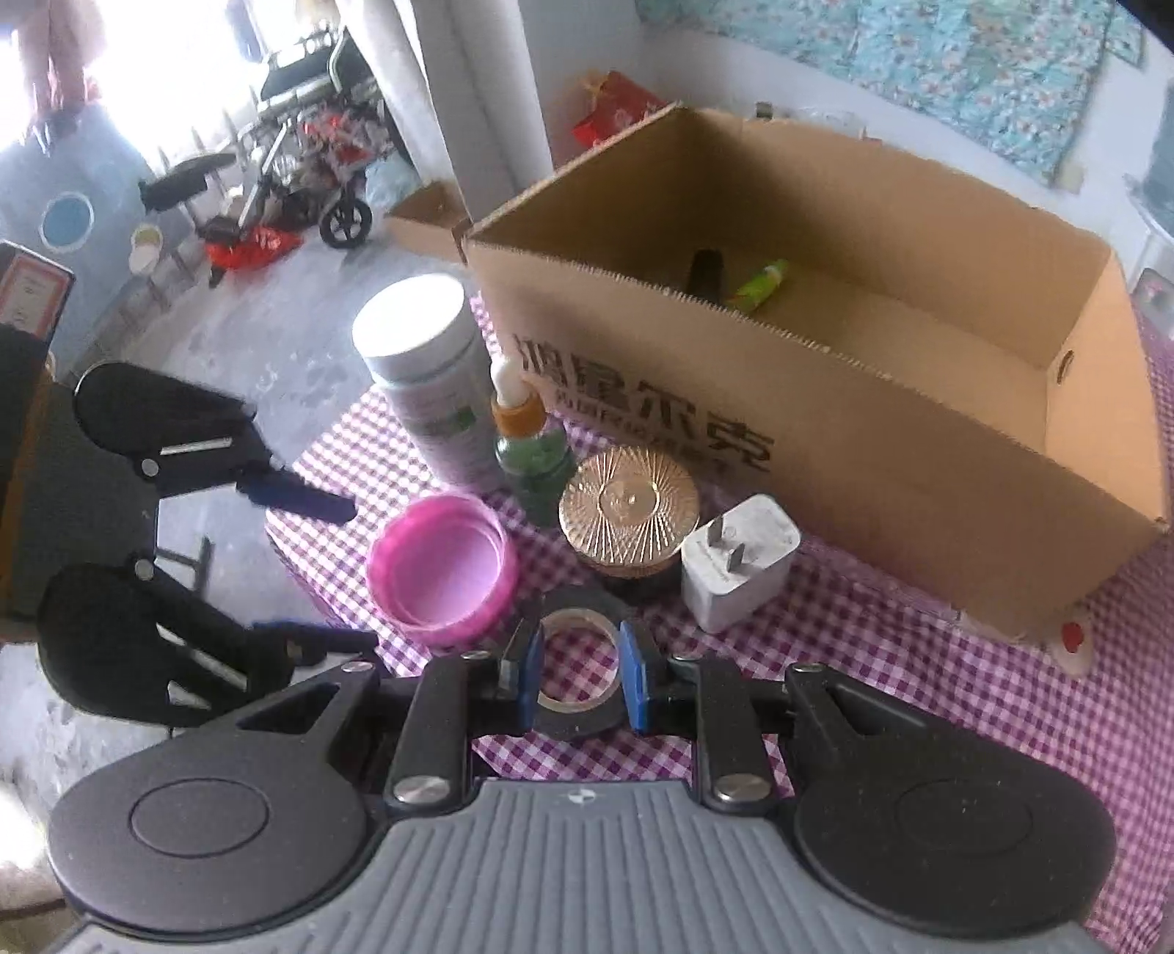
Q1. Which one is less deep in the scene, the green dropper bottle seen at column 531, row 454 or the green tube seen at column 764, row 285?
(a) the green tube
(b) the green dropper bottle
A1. b

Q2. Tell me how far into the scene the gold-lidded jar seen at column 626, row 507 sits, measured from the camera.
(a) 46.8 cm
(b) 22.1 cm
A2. b

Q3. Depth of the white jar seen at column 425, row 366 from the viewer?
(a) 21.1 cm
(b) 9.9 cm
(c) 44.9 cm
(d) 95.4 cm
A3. a

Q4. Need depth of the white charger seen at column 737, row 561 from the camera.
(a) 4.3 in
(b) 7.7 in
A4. b

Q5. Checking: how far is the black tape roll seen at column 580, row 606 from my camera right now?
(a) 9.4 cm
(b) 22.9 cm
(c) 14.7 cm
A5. b

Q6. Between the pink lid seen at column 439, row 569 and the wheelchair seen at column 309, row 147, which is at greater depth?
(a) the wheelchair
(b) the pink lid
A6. a

